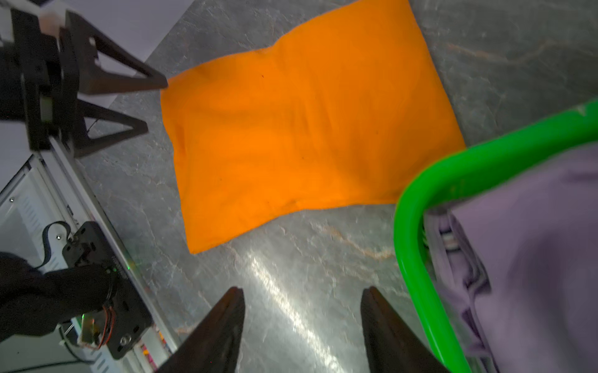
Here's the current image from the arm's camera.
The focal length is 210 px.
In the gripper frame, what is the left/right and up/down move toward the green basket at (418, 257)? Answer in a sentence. The sideways and vertical offset from the gripper's axis to the green basket at (418, 257) is 8.4 centimeters to the right and 2.2 centimeters down.
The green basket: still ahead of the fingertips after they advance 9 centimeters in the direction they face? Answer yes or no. No
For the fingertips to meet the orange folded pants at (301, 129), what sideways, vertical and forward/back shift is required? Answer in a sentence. I'd say 0.2 centimeters to the right, 2.7 centimeters up and 20.5 centimeters forward.
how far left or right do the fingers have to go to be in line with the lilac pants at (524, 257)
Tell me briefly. 15.6 centimeters to the right.
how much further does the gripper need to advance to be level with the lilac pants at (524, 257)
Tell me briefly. 4.7 centimeters along the approach axis.
